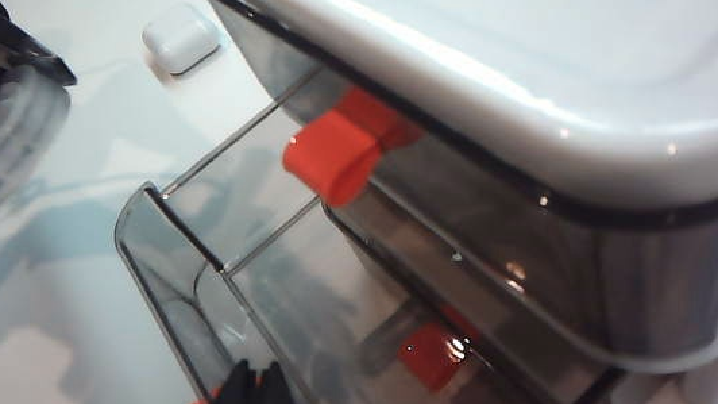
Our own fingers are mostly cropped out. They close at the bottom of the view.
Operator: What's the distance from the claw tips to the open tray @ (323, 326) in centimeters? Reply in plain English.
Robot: 15.3 centimeters.
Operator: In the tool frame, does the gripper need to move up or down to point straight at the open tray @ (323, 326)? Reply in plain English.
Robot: You'd move down.
